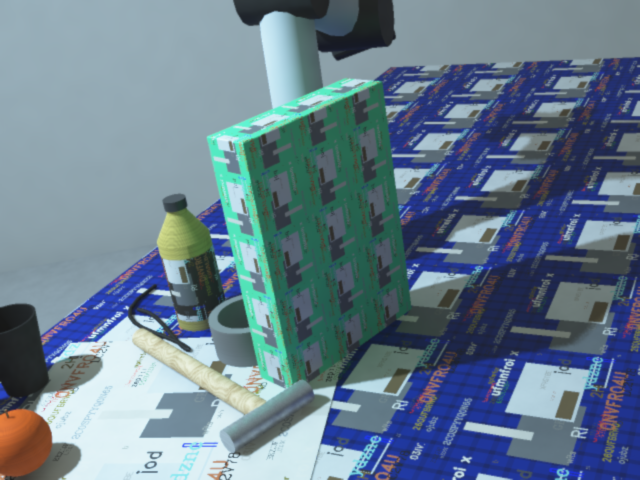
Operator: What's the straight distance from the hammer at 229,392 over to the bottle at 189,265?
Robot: Straight line: 0.21 metres.
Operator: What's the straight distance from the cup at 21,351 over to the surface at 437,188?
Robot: Straight line: 0.74 metres.
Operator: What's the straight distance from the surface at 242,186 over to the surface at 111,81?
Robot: Straight line: 2.76 metres.
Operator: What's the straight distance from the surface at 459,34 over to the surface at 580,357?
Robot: Straight line: 2.77 metres.
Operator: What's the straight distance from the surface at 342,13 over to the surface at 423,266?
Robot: Straight line: 0.37 metres.
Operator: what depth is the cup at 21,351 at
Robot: About 1.01 metres from the camera.
